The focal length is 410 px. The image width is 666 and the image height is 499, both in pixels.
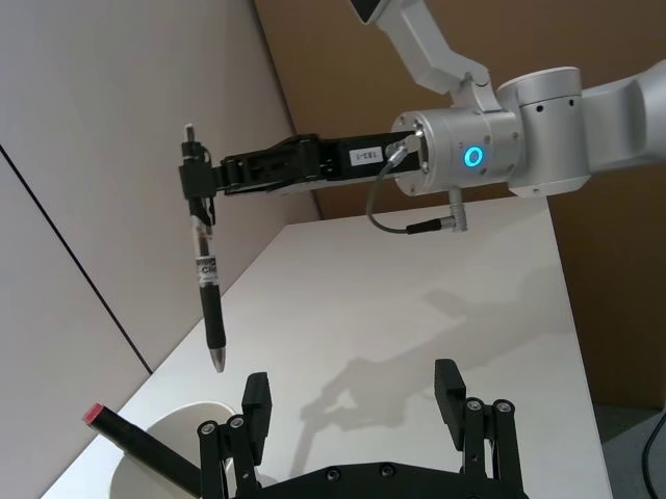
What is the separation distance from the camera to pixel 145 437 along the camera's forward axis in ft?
0.876

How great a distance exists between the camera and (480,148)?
10.72 inches

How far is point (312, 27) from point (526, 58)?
397mm

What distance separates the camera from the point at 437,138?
0.263 meters

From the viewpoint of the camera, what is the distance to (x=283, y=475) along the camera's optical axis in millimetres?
356

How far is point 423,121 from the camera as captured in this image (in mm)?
267

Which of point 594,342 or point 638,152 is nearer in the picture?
point 638,152

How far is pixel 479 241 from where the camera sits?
69.2 cm

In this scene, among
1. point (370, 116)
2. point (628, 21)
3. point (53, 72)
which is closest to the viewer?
point (53, 72)

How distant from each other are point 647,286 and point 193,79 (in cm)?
96.5

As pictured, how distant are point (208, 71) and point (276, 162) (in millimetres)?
554

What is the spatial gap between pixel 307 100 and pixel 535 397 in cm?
70.2

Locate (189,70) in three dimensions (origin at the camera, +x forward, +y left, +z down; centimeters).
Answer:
(64.9, 23.0, -27.6)

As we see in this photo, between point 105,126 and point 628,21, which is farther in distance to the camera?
point 628,21

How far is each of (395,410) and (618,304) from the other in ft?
2.425

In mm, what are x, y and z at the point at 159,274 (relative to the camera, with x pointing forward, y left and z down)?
(565, 241, 44)

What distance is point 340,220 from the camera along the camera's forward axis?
2.821 ft

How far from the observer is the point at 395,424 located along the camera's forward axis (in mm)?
383

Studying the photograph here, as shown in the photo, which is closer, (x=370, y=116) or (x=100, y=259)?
(x=100, y=259)

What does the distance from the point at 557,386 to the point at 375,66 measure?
635 mm

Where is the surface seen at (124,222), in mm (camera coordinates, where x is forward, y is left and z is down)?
(520, 268, -26)

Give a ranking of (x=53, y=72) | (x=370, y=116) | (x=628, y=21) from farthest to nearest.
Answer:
(x=370, y=116) → (x=628, y=21) → (x=53, y=72)

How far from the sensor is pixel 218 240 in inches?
26.85
